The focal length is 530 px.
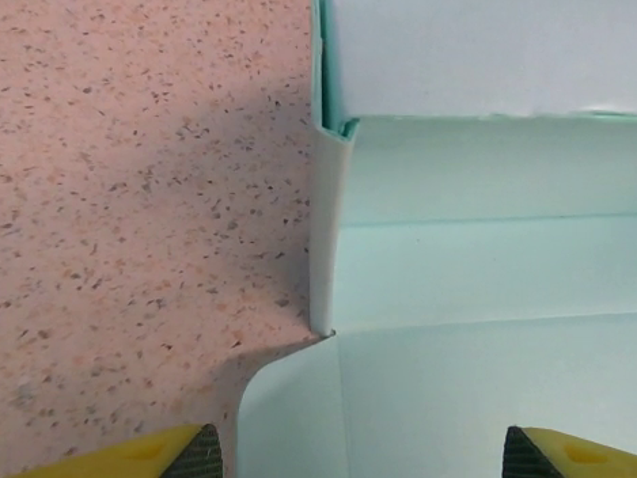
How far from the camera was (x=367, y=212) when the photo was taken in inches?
7.13

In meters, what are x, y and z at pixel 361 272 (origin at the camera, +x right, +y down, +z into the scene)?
(0.015, 0.012, 0.182)

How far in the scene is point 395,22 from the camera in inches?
3.89

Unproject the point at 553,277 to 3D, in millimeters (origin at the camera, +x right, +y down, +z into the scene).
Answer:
(83, 14, 181)

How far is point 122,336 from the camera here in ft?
0.560

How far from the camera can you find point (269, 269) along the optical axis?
182mm

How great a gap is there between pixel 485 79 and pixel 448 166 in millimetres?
63

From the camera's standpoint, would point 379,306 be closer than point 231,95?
Yes

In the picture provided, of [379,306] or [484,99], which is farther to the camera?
[379,306]

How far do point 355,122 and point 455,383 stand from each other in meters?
0.104

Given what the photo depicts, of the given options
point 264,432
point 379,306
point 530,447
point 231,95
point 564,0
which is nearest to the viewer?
point 530,447

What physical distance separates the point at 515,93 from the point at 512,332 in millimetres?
103

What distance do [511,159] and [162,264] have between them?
11.8 cm

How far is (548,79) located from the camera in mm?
92

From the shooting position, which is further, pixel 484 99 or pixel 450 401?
pixel 450 401

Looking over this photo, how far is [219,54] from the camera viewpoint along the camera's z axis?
0.234 m

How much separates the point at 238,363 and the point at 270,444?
2.7 centimetres

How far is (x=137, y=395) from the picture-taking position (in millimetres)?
161

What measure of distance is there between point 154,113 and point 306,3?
3.62 inches

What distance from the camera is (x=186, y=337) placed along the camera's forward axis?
6.71 inches

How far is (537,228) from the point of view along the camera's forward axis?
19.1cm

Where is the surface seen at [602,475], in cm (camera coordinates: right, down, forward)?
(3.8, 3.2, 6.6)

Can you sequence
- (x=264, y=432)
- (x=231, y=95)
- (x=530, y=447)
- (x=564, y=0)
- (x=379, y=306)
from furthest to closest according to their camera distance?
(x=231, y=95) → (x=379, y=306) → (x=264, y=432) → (x=564, y=0) → (x=530, y=447)
